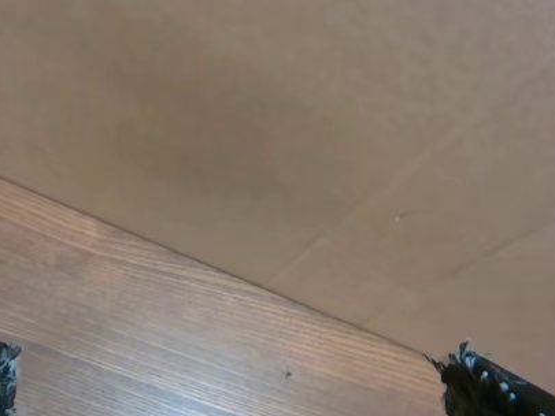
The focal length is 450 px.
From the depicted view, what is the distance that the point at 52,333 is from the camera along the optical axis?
0.463m

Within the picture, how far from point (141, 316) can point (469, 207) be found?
36.9 cm

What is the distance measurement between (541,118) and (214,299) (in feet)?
1.305

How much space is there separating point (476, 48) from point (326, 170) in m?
0.155

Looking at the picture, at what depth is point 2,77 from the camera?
1.302ft

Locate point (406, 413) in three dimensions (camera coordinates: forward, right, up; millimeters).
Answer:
(598, 169, -272)

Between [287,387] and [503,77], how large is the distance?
16.26 inches

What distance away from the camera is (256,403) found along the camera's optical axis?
0.521 meters

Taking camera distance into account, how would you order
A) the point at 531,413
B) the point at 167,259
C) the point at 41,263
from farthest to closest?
the point at 167,259 → the point at 41,263 → the point at 531,413

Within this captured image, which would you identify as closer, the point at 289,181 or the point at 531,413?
the point at 531,413

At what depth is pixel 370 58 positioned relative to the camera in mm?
316

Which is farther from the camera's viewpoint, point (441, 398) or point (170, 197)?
point (441, 398)

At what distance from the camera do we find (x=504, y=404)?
0.260ft

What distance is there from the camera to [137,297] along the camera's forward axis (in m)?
0.522

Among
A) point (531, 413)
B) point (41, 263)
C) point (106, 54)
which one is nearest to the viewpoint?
point (531, 413)

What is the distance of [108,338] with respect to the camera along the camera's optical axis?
48.5cm

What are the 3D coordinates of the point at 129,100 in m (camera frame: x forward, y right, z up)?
(0.389, -0.133, 0.096)

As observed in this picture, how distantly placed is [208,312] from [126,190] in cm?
18.2

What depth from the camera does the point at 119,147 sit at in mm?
439

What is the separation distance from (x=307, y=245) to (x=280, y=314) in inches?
5.31

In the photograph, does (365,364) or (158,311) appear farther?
(365,364)

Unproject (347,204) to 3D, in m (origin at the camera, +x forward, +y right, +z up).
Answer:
(0.441, 0.067, 0.003)

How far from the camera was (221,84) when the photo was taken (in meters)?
0.357
